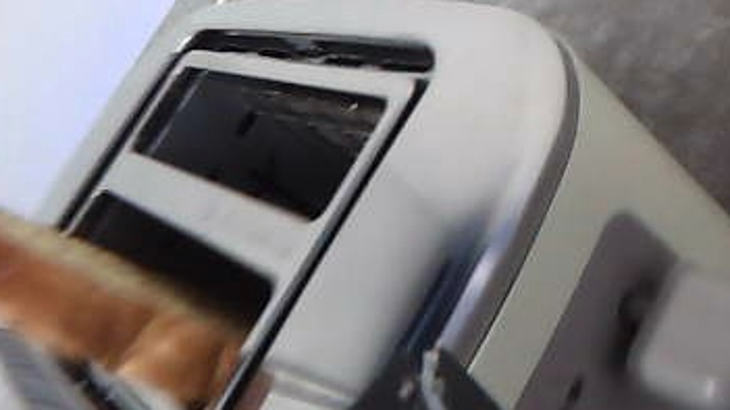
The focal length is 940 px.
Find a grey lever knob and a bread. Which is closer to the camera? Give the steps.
Grey lever knob: at (710, 334), depth ≈ 19.5 cm
Bread: at (77, 300), depth ≈ 22.5 cm
Depths: 19.5 < 22.5
Answer: grey lever knob
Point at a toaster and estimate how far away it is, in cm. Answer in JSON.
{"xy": [396, 177], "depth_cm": 21.3}
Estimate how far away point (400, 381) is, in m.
0.116
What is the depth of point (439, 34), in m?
0.236
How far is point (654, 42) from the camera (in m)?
0.469
